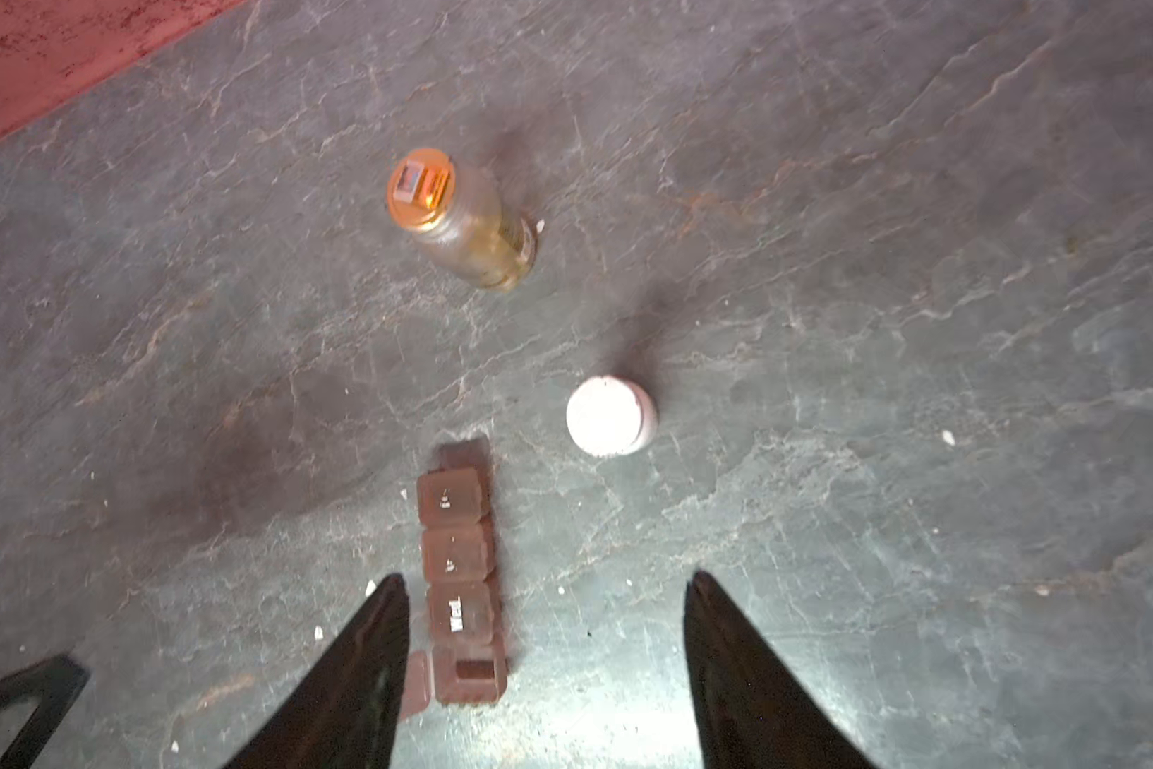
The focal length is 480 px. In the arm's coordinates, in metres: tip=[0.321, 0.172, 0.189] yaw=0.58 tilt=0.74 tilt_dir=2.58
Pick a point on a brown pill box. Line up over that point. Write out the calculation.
Brown pill box: pixel (451, 493)
Where the gripper would land: (653, 494)
Gap right in the image ≈ -0.110 m
Gap up in the image ≈ 0.000 m
Image right, in the arm's axes = (cos(yaw), sin(yaw)) = (cos(0.58), sin(0.58)) = (0.836, 0.548)
Image up, in the arm's axes = (-sin(yaw), cos(yaw)) = (-0.548, 0.836)
Move = gap right · image right + gap up · image up = -0.110 · (0.836, 0.548) + 0.000 · (-0.548, 0.836) = (-0.092, -0.060) m
Goal = tip + move = (0.321, 0.172) + (-0.092, -0.060) = (0.229, 0.112) m
Length of the move = √((-0.092)² + (-0.060)²) = 0.110 m
Lined up already (within 0.02 m)? 0.110 ≥ 0.02, so no
